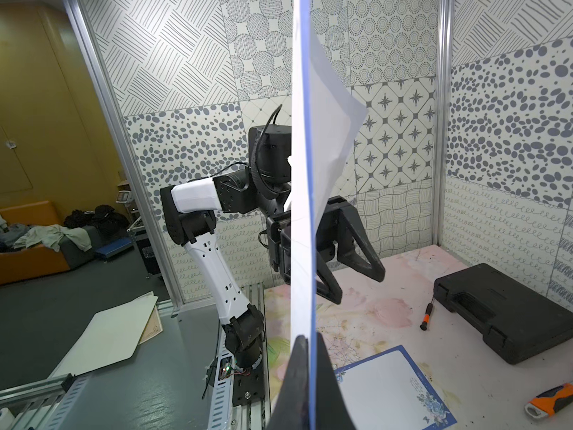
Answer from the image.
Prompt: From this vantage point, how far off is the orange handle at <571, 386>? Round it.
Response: 0.42 m

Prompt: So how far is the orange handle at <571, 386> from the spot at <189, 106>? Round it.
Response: 1.04 m

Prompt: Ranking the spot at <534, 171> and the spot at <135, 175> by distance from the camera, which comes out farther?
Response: The spot at <135, 175>

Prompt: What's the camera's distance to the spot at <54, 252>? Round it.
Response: 3.07 m

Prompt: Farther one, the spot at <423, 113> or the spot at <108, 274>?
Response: The spot at <108, 274>

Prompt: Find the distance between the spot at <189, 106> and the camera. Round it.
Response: 0.71 m

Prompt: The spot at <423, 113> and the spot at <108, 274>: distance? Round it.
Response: 3.31 m

